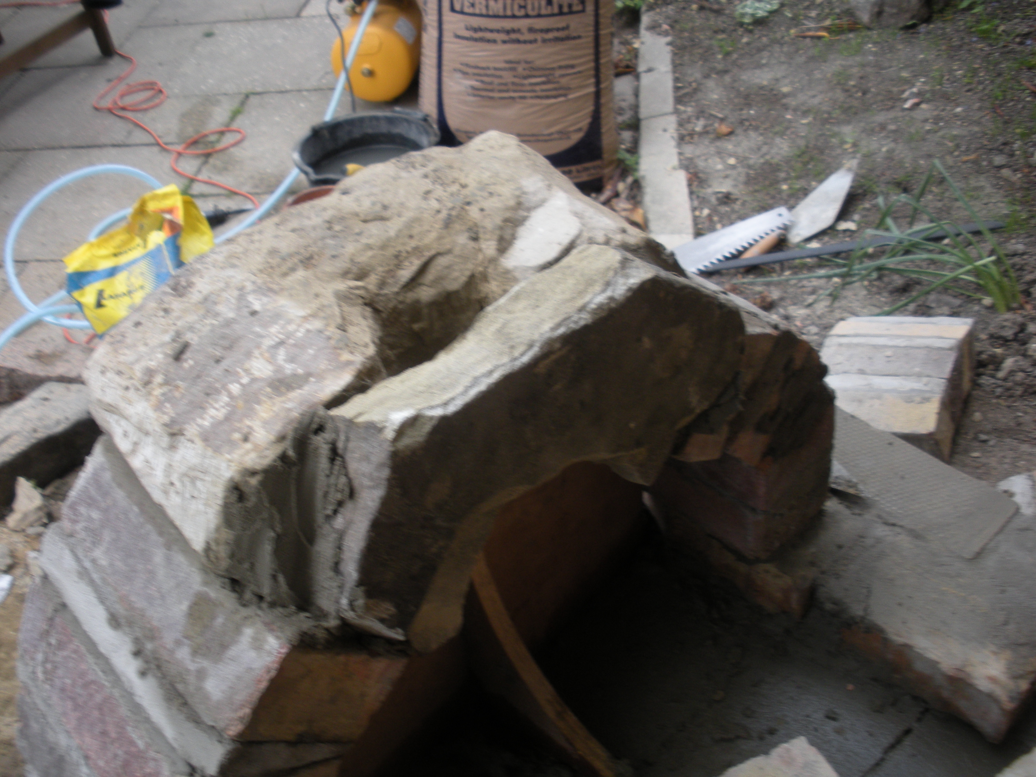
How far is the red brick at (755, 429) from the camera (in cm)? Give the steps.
Endpoints: (807, 342), (710, 537)
Physical size ≈ 23.3 cm
Apparent size = √((807 − 710)² + (537 − 342)²) = 218 px
Focal length ≈ 1080 px
Distance = focal length × physical size ÷ apparent size = 1080 × 23.3 ÷ 218 = 115.4 cm
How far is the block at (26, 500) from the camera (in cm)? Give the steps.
Endpoints: (20, 476), (20, 530)
Physical size ≈ 8.4 cm
Apparent size = 530 − 476 = 54 px
Distance = focal length × physical size ÷ apparent size = 1080 × 8.4 ÷ 54 = 168.0 cm
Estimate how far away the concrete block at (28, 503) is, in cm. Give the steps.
Endpoints: (22, 476), (22, 530)
Physical size ≈ 8.3 cm
Apparent size = 530 − 476 = 54 px
Distance = focal length × physical size ÷ apparent size = 1080 × 8.3 ÷ 54 = 166.0 cm
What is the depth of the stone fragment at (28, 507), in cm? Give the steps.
Endpoints: (22, 476), (22, 530)
Physical size ≈ 8.3 cm
Apparent size = 530 − 476 = 54 px
Distance = focal length × physical size ÷ apparent size = 1080 × 8.3 ÷ 54 = 166.0 cm
